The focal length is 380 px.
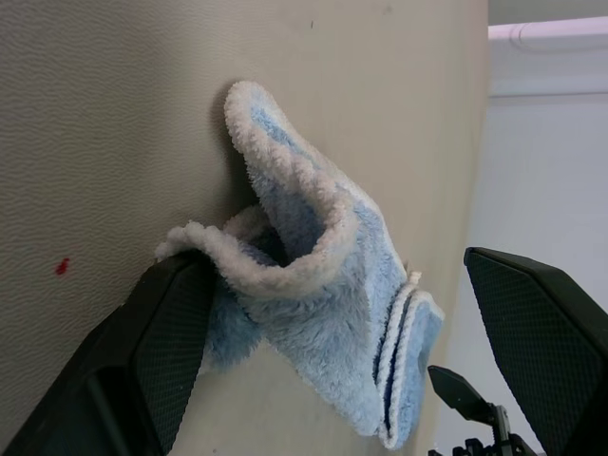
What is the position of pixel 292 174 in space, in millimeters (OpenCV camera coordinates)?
(-3, -12, 83)

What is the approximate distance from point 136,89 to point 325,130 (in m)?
0.096

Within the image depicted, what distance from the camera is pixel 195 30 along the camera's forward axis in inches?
3.67

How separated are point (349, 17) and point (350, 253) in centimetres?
14.5

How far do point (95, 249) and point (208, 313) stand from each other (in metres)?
0.028

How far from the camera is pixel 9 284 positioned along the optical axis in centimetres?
6.6

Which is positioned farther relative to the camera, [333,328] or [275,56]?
[275,56]

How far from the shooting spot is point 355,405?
0.126 m

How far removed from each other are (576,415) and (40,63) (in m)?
0.111

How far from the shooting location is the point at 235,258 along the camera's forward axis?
2.97 inches

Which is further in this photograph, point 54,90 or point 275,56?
point 275,56

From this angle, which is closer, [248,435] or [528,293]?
[528,293]

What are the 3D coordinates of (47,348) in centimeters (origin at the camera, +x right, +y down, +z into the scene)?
(-5.1, 2.4, 7.3)

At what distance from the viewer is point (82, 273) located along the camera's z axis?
0.077 metres

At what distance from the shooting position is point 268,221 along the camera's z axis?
0.327 ft

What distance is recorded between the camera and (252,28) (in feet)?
0.368

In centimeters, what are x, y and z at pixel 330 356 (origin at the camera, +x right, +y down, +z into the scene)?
(0.6, 3.2, 9.4)

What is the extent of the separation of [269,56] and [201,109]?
0.122 feet

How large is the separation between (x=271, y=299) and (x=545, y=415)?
56 millimetres

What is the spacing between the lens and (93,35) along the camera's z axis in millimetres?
73

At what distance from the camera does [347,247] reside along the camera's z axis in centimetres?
7.3
